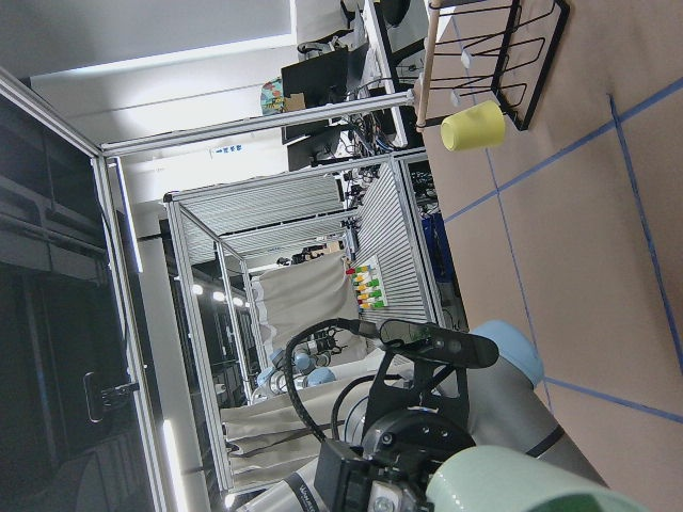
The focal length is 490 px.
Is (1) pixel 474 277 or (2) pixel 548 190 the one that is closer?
(2) pixel 548 190

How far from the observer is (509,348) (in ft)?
1.44

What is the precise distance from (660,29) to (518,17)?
316 millimetres

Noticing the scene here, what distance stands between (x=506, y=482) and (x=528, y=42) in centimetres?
78.3

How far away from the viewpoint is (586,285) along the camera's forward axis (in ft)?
2.62

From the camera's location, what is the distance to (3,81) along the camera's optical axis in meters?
0.97

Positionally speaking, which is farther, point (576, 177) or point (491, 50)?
point (491, 50)

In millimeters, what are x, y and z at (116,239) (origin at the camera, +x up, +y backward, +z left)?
(40, -1321, 605)

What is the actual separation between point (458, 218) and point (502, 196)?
28.6 centimetres

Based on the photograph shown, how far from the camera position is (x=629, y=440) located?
76.8 cm

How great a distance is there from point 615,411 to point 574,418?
147 mm

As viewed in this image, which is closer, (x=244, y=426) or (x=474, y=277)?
(x=474, y=277)

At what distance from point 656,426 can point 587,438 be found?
0.728 ft

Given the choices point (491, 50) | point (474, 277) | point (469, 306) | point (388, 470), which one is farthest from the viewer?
point (469, 306)

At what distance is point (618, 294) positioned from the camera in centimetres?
72.3

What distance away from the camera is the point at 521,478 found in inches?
8.05

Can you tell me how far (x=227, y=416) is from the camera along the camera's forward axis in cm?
181.5

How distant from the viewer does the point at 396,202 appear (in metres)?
2.15

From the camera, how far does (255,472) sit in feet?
5.75

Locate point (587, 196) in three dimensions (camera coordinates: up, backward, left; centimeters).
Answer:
(8.7, -74.3, -36.9)

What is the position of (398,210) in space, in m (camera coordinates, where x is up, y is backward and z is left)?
(0.190, -2.137, -0.242)

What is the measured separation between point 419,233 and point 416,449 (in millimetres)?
1866

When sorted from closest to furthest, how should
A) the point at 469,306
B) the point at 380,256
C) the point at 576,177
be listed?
the point at 576,177 < the point at 469,306 < the point at 380,256
